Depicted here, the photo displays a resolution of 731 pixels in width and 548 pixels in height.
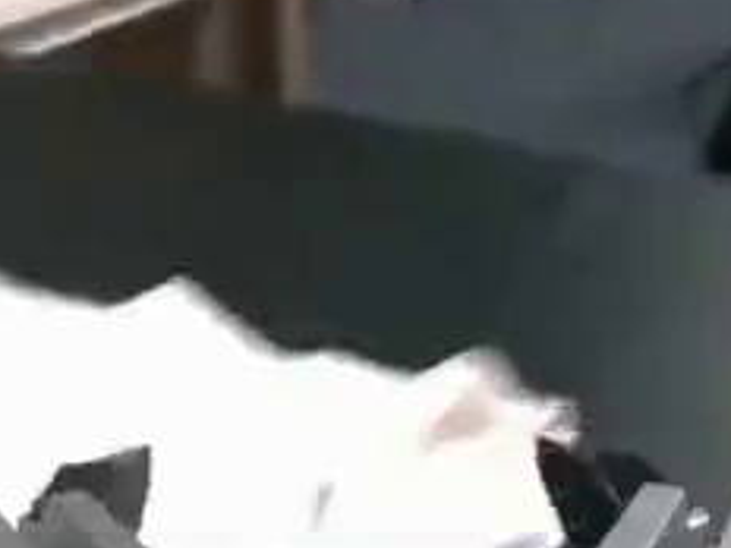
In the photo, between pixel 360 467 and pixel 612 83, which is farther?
pixel 612 83

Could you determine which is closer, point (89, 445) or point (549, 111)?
point (89, 445)

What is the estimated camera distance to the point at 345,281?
45.5cm

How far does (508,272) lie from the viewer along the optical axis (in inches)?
18.50

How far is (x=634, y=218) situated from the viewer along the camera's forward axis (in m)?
0.523

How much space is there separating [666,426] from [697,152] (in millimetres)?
2827

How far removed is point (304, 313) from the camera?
1.414 ft

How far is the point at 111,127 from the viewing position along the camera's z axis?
24.30 inches

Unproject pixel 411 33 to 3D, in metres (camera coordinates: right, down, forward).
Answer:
(0.177, -0.961, 4.072)

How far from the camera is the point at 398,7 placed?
14.496 feet

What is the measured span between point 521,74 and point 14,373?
11.388 feet

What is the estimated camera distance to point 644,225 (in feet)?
1.705

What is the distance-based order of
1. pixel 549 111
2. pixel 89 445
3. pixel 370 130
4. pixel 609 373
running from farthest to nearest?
pixel 549 111
pixel 370 130
pixel 609 373
pixel 89 445

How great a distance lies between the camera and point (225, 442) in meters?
0.314

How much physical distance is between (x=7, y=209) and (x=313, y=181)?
161 millimetres

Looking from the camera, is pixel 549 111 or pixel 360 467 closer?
pixel 360 467

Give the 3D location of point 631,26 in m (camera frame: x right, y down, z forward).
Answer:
(1.100, -1.030, 4.291)

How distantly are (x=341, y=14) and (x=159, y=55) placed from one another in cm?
309.1

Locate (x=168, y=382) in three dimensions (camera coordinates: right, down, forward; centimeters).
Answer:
(-6.6, 3.6, 34.0)

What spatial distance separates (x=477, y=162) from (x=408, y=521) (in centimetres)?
32.1

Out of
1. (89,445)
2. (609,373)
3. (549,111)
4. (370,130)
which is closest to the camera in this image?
(89,445)

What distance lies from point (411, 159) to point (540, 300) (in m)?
0.170

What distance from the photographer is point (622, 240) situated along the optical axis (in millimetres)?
500
